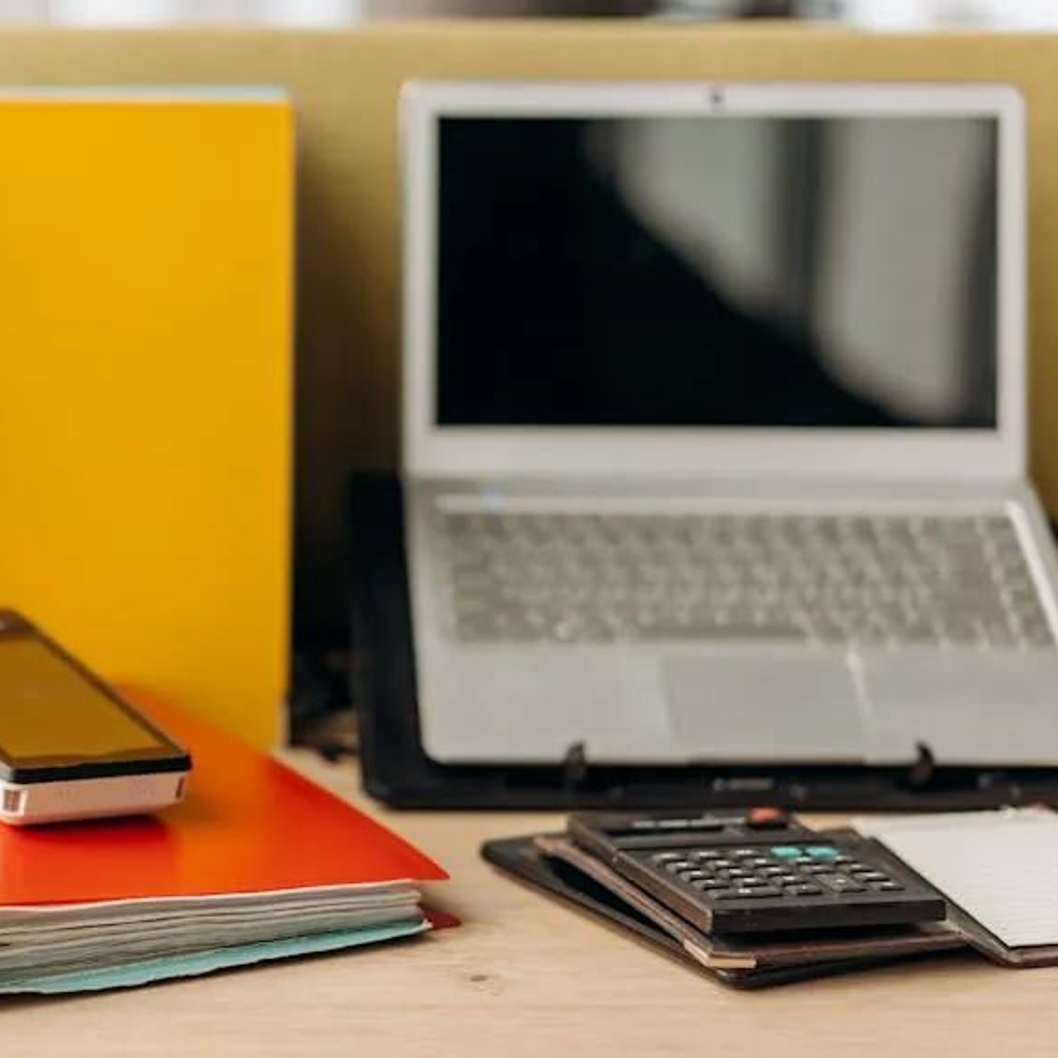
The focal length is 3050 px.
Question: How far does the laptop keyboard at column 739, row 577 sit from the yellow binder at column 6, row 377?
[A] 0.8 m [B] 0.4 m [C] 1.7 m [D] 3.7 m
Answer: [B] 0.4 m

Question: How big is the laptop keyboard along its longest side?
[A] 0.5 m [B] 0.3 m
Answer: [B] 0.3 m

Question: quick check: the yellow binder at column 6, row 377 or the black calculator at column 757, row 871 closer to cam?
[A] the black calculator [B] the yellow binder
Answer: [A] the black calculator

